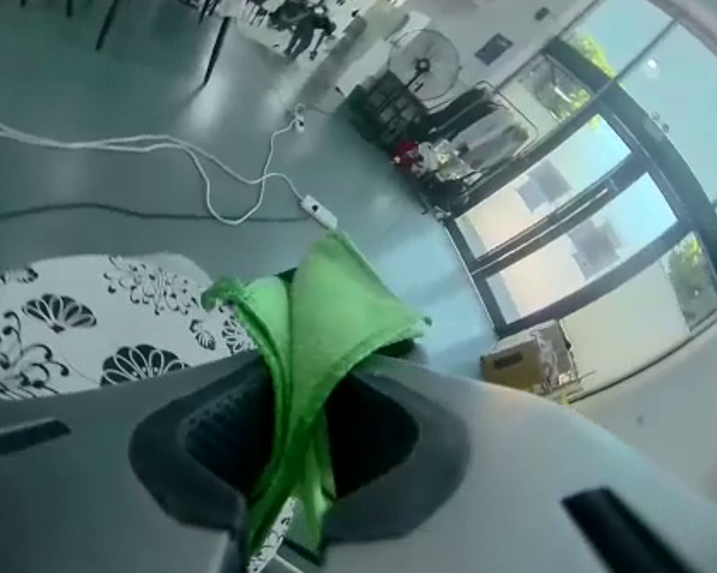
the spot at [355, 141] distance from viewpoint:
2.33 metres
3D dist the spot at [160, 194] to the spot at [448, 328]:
1.99 metres
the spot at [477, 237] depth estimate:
3.02 metres
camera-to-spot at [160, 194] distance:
0.65 metres
